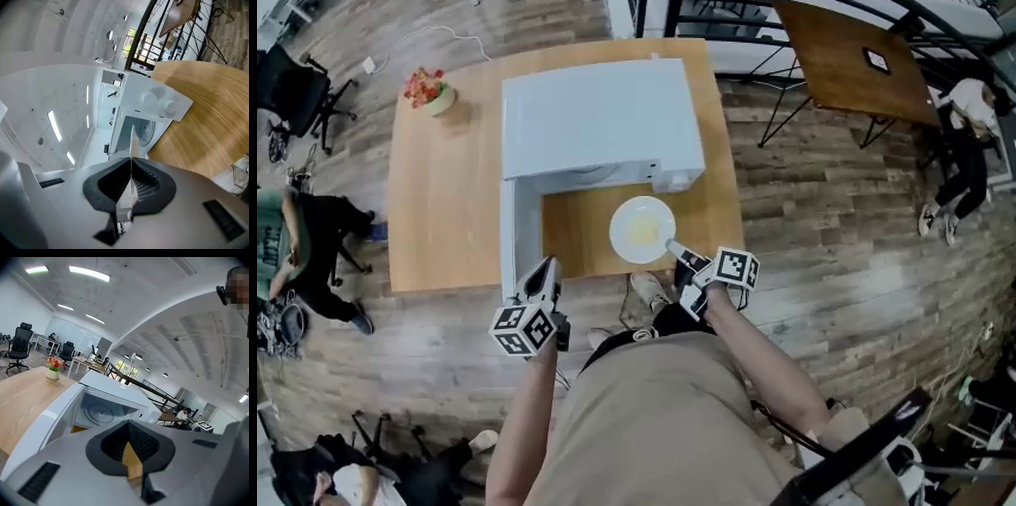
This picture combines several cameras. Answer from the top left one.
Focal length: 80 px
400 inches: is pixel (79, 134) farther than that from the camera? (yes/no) No
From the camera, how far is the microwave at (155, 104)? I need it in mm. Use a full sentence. The microwave at (155, 104) is at a depth of 210 millimetres.
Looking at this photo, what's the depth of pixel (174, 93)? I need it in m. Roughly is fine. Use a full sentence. Pixel (174, 93) sits 0.19 metres from the camera.
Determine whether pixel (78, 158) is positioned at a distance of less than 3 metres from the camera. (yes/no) No
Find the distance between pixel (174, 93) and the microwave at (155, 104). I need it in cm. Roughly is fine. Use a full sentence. A straight line from pixel (174, 93) to the microwave at (155, 104) would be 7 centimetres long.
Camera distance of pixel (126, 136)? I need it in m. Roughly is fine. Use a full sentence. The range from the camera to pixel (126, 136) is 0.57 metres.
